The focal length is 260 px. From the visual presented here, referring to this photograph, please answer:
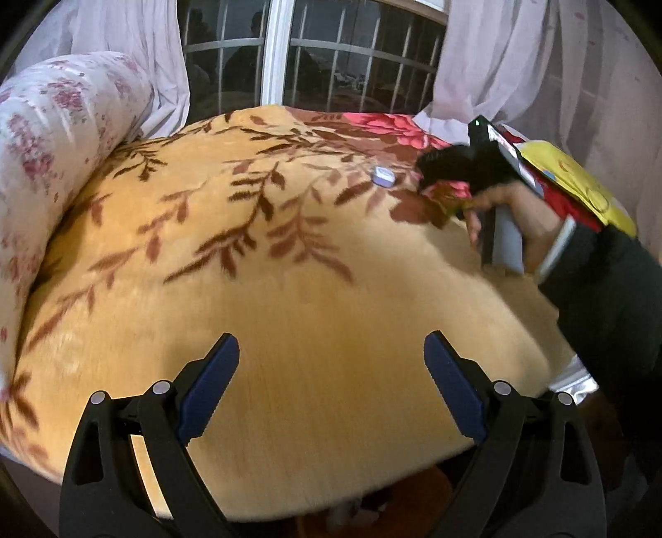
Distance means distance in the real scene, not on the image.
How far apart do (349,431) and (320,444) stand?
0.059ft

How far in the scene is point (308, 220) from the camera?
0.286m

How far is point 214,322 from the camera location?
0.520ft

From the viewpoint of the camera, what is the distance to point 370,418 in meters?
0.127

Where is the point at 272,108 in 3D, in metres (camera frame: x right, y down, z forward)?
(-0.141, -0.375, 0.498)

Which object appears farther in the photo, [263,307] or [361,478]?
[263,307]

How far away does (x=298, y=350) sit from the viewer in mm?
154

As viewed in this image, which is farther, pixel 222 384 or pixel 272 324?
pixel 272 324

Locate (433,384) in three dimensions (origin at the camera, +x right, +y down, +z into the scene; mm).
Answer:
(64, 73, 140)

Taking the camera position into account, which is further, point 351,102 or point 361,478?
point 351,102

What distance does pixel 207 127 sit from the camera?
0.456m

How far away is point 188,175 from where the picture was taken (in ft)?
1.017

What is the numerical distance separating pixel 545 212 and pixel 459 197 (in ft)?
0.873

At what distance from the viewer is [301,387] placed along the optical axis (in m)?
0.138

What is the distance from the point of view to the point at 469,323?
0.176 metres

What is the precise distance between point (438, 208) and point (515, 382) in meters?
0.279

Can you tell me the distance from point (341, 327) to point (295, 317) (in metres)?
0.033

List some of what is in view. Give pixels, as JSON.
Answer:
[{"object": "barred window", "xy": [331, 54]}, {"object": "rolled floral quilt", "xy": [53, 136]}]
